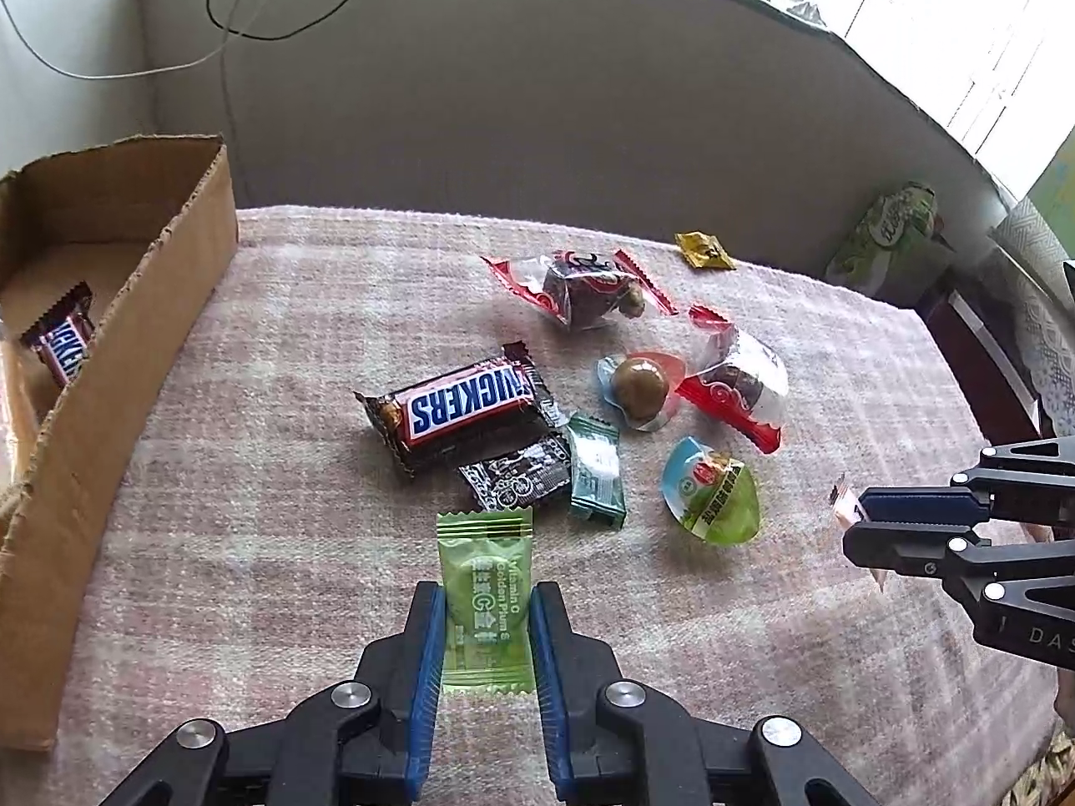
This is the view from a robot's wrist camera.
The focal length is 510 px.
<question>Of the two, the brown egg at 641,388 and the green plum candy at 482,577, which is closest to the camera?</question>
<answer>green plum candy</answer>
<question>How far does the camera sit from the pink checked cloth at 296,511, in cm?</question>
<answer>17.3</answer>
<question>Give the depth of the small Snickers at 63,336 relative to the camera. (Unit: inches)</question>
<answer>6.2</answer>
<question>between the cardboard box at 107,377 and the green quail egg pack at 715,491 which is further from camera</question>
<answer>green quail egg pack</answer>
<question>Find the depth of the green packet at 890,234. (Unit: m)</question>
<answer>0.608</answer>
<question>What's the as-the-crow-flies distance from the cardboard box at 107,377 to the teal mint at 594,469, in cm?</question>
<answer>17.9</answer>
